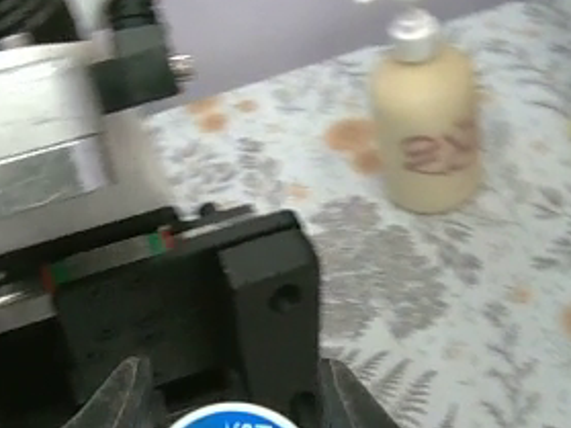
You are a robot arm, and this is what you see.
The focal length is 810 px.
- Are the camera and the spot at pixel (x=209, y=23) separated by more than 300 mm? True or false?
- True
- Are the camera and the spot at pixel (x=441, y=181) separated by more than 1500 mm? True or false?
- False
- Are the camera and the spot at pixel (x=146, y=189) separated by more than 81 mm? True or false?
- True
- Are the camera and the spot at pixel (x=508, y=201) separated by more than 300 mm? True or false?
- True
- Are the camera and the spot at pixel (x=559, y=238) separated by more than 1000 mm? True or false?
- False
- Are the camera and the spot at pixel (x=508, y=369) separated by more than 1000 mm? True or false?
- False
